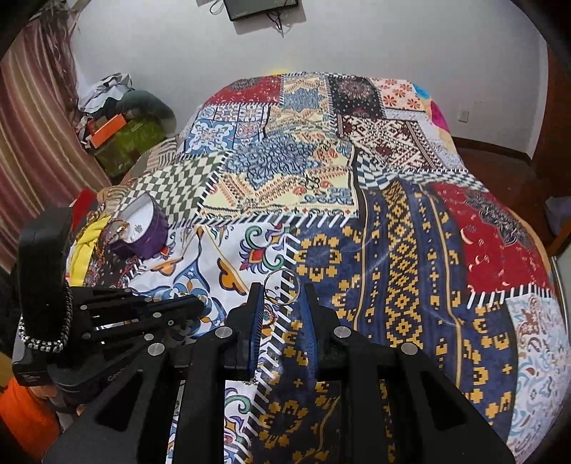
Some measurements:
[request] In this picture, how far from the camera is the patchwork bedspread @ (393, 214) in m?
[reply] 0.176 meters
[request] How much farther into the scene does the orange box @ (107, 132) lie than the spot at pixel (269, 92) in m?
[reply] 0.456 meters
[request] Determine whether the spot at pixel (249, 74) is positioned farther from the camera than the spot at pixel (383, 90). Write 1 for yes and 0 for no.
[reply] 1
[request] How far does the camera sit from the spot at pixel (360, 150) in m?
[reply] 0.346 meters
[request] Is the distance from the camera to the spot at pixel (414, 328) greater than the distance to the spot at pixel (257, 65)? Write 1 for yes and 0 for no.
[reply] 0
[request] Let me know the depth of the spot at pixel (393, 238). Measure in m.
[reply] 0.169 meters
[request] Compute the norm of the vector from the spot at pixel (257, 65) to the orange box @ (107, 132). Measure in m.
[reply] 1.068 meters
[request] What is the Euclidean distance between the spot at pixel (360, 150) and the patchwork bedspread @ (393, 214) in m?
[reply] 0.219 meters
